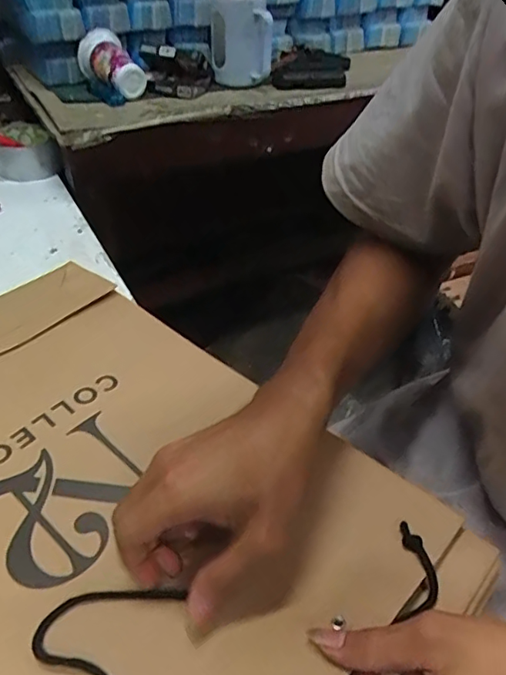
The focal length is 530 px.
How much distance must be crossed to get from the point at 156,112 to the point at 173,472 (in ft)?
1.925

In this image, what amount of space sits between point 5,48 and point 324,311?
30.69 inches

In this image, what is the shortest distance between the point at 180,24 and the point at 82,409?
0.690 metres

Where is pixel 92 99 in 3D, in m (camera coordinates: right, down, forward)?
(-0.220, -0.325, 0.744)

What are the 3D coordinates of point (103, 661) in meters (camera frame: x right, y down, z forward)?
(-0.081, 0.175, 0.270)

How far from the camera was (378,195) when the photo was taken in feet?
1.264

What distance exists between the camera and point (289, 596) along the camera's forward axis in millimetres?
300

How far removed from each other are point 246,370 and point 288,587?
3.836 feet

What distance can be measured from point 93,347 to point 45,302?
5.9 cm

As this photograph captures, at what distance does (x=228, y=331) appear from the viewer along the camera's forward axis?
5.012ft

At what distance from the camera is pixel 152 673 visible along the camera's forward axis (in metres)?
0.269

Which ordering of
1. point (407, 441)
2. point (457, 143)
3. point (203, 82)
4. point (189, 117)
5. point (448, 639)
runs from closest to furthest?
1. point (448, 639)
2. point (457, 143)
3. point (407, 441)
4. point (189, 117)
5. point (203, 82)

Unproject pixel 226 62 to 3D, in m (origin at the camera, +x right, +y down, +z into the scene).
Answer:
(-0.041, -0.404, 0.812)

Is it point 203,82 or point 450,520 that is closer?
point 450,520

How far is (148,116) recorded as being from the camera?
69.9cm

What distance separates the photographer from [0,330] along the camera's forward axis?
0.450 metres

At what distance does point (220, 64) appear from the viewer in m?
0.836

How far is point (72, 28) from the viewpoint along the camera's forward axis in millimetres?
753

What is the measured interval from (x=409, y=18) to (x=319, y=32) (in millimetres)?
207

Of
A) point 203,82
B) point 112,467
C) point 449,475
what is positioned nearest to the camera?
point 112,467

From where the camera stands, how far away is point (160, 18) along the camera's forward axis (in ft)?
2.687

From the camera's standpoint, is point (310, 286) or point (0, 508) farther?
point (310, 286)

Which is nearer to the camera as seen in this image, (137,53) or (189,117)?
(189,117)
